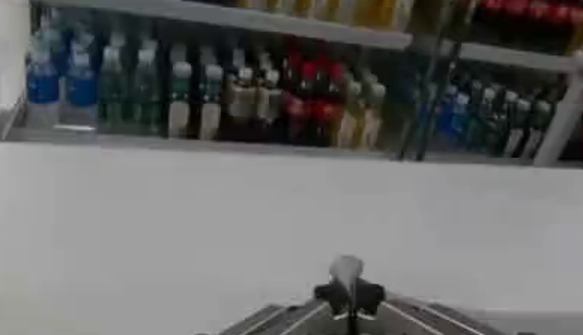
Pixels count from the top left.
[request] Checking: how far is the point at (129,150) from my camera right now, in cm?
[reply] about 41 centimeters
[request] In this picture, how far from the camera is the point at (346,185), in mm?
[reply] about 423 millimeters
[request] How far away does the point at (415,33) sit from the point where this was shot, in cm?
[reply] about 122 centimeters
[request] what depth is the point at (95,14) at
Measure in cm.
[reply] about 123 centimeters
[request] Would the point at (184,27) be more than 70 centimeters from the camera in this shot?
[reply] yes
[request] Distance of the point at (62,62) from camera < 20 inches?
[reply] no
